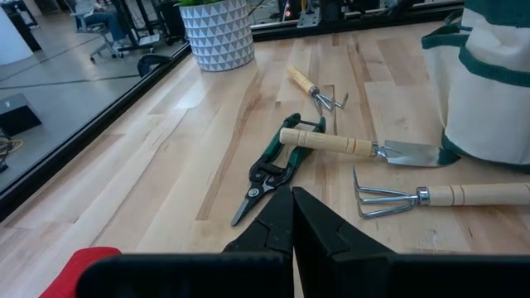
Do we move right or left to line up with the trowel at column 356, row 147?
Should be right.
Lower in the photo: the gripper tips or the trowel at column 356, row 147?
The gripper tips are lower in the photo.
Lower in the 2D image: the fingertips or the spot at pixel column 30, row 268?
In the 2D image, the spot at pixel column 30, row 268 appears lower than the fingertips.
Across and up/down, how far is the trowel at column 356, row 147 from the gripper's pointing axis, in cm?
The gripper should go 7.8 cm to the right and 3.3 cm down.
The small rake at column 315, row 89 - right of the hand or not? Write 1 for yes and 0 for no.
1
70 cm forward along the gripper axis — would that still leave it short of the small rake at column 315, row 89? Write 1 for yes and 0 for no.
0
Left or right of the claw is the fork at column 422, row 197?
Right for the fork at column 422, row 197.
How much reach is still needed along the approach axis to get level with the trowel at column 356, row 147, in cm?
Close to 15.7 cm.
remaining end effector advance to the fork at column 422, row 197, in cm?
Around 9.6 cm to go.
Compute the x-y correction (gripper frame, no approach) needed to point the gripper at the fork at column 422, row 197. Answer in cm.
To line the gripper up with the fork at column 422, row 197 in its own frame, it should move 11.6 cm to the right and 5.4 cm down.
